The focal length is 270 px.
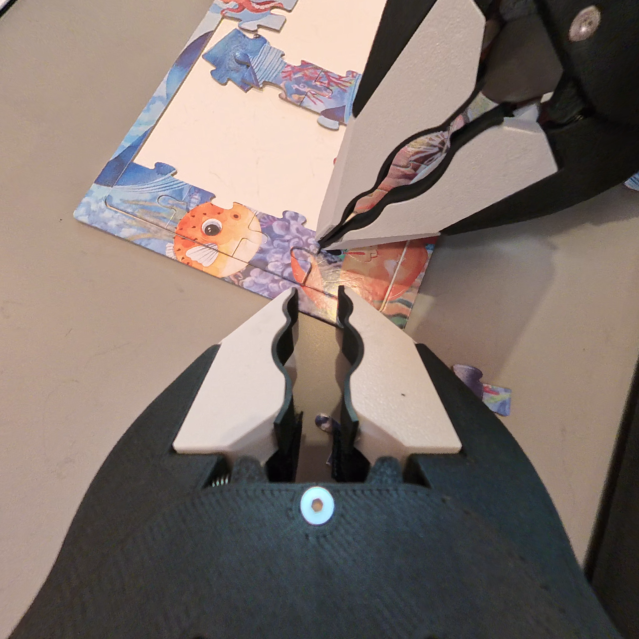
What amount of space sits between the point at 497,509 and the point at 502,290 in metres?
0.135

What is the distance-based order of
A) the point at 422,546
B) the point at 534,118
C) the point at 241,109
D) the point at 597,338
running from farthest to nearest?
the point at 241,109, the point at 597,338, the point at 534,118, the point at 422,546

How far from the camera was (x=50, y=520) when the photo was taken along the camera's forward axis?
136 millimetres

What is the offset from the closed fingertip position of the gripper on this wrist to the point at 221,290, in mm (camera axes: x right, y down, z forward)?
(-58, -2, 7)

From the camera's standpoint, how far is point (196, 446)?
6.3 cm

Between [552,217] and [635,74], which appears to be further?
[552,217]

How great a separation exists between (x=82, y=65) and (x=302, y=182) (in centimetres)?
19.2

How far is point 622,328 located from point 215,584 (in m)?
0.214

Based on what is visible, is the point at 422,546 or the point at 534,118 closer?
the point at 422,546

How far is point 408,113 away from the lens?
0.092 m

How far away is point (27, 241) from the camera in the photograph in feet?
0.554

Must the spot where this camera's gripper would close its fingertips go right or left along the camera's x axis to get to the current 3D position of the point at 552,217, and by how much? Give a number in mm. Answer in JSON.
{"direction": "right", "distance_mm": 140}

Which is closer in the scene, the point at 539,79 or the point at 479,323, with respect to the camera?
the point at 539,79

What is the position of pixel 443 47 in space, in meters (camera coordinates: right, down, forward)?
(0.037, -0.080, 0.079)

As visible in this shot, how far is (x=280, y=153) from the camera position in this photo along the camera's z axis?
17.7 centimetres

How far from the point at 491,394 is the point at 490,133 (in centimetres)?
11.9

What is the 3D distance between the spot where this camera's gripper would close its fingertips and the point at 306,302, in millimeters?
10

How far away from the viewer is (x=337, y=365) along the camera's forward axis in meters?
0.148

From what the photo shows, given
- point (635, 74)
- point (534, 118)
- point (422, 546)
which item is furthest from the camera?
point (534, 118)

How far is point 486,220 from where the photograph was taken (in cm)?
10.6

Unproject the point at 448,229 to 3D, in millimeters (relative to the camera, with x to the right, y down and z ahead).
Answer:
(55, -38, 113)

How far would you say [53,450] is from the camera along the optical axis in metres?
0.143

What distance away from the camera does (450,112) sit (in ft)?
0.290

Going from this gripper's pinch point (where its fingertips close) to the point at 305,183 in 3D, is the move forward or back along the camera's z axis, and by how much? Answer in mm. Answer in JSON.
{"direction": "forward", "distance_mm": 20}

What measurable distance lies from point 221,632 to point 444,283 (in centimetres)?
16.0

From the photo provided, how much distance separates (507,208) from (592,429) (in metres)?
0.125

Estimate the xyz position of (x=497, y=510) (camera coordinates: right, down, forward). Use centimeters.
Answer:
(3.4, 3.7, 5.2)
